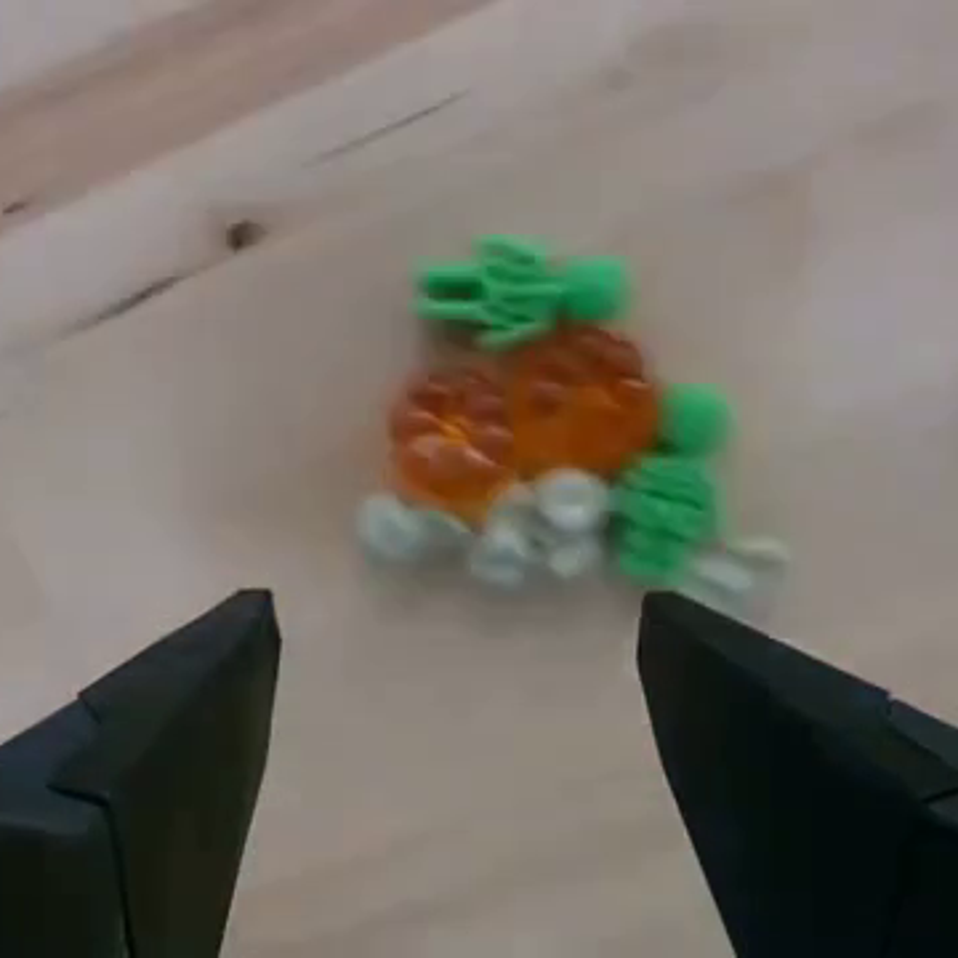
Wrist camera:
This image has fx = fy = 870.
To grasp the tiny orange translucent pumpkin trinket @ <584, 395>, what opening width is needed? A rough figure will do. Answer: 25 mm
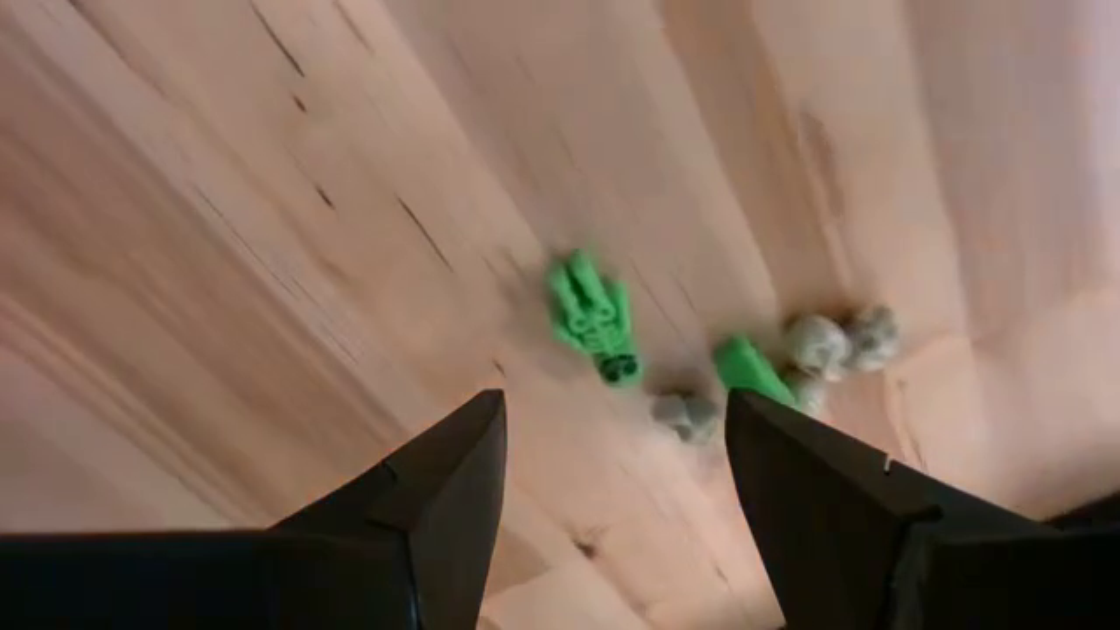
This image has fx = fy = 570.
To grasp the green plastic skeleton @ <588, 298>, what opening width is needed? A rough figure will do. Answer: 18 mm
